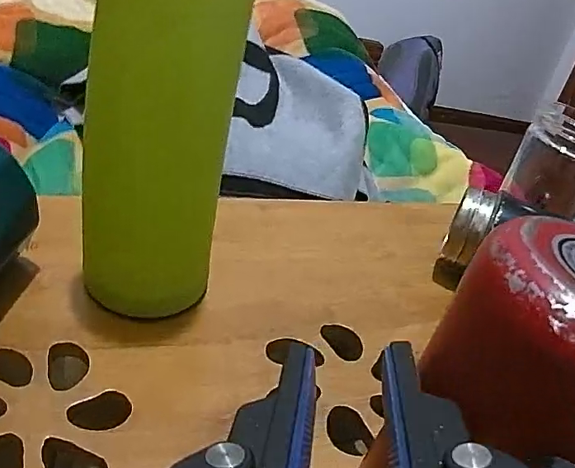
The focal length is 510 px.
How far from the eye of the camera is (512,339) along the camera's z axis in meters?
0.09

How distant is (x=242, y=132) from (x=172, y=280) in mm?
276

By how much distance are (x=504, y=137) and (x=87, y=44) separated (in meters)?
2.26

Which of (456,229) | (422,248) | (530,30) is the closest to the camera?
(456,229)

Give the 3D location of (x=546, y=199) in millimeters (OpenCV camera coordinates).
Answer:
(178, -24, 317)

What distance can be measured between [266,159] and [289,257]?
18.9 centimetres

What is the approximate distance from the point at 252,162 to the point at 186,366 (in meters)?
0.27

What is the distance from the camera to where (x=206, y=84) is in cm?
18.5

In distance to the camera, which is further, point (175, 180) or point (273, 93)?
point (273, 93)

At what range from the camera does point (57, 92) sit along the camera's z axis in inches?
24.87

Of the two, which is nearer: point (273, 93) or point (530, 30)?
point (273, 93)

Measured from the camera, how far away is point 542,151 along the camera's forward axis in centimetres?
31.2

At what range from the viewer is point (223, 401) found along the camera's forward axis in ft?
0.69

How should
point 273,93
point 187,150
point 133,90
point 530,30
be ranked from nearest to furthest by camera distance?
point 133,90 → point 187,150 → point 273,93 → point 530,30

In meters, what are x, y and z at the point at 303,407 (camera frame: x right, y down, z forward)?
(0.003, 0.034, 0.097)

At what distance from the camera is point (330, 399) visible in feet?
0.72

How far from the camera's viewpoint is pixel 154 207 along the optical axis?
8.12 inches

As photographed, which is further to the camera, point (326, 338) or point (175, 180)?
point (326, 338)

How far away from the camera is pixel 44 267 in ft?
0.82

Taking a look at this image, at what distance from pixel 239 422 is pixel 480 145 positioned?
94.35 inches

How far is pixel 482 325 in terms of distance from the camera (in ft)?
0.32

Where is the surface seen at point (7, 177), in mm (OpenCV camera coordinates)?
(-128, -25, 204)

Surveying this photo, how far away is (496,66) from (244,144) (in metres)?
2.13
